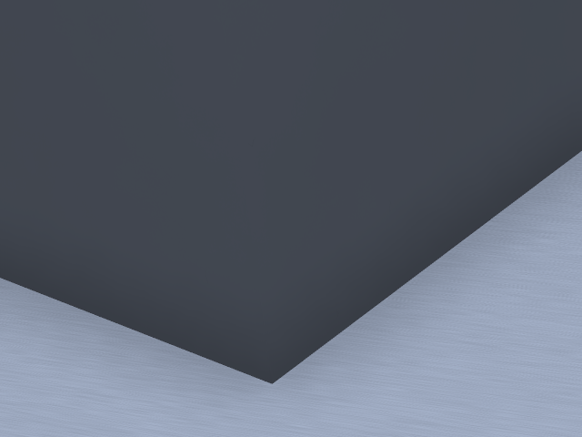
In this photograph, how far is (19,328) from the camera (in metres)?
0.593

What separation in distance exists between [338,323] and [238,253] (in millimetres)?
62

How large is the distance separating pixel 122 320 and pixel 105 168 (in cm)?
6.8

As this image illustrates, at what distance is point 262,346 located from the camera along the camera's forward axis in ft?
1.748

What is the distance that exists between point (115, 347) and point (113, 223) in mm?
49

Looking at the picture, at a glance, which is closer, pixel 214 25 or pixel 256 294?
pixel 214 25

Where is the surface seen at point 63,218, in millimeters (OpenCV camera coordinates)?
(-89, 0, 582)

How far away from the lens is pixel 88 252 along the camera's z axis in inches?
22.83

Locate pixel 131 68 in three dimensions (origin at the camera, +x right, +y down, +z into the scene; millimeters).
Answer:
(-55, -51, 514)

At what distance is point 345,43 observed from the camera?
0.526m

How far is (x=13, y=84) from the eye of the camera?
0.565 metres

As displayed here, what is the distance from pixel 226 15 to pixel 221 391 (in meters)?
0.141

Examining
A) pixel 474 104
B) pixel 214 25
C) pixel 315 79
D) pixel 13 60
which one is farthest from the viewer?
pixel 474 104

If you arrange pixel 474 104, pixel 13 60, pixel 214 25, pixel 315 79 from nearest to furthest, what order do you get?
pixel 214 25, pixel 315 79, pixel 13 60, pixel 474 104

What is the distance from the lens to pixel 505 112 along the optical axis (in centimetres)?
61.9

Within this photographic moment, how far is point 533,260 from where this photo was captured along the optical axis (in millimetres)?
595

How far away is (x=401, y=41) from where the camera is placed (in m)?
0.551

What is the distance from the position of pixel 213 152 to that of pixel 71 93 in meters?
0.070

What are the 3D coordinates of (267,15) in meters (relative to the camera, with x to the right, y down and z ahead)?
(-0.008, -0.066, 0.491)

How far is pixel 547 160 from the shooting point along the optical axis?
65.6cm

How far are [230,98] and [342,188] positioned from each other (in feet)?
0.242

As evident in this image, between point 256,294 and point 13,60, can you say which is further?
point 13,60
